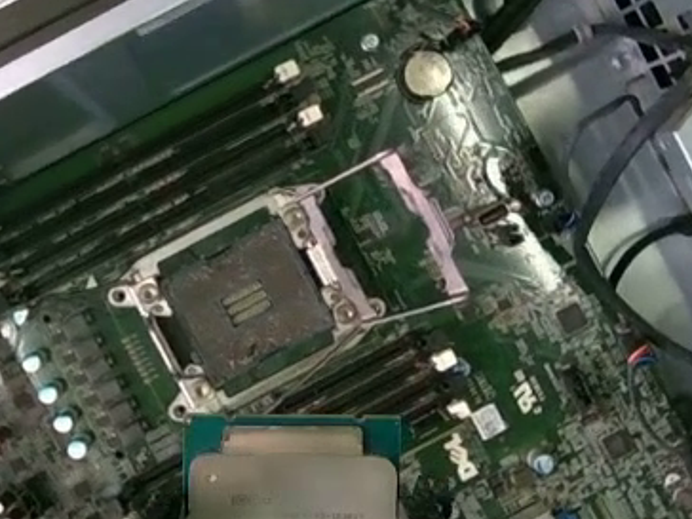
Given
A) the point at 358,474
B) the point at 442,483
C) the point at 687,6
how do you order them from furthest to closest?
1. the point at 442,483
2. the point at 687,6
3. the point at 358,474

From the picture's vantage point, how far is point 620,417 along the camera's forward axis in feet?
1.140

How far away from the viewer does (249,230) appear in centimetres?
32.0

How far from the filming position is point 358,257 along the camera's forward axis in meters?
0.329

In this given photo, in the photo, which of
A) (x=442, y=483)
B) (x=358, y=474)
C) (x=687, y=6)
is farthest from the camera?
(x=442, y=483)

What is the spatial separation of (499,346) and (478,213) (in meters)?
0.059

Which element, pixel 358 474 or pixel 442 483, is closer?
pixel 358 474

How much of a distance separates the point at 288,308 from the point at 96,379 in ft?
0.284

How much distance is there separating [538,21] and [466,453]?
19.7 cm

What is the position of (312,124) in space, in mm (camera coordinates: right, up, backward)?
(-14, 55, -309)

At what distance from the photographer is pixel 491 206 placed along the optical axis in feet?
1.073

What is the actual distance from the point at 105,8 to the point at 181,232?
159 mm

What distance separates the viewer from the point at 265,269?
321mm

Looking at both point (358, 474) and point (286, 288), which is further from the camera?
point (286, 288)

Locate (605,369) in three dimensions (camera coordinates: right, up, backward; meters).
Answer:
(0.112, -0.048, -0.346)

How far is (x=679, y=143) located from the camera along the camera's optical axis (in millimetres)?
260

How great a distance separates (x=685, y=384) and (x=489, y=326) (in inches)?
3.84

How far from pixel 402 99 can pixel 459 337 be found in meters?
0.106

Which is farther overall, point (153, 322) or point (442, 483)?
point (442, 483)

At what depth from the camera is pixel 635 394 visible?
0.348 meters

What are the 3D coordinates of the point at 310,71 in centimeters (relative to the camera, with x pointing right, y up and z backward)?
(-1.6, 8.1, -32.3)

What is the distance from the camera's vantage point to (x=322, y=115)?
0.320 meters

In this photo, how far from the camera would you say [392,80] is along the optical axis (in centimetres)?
32.8
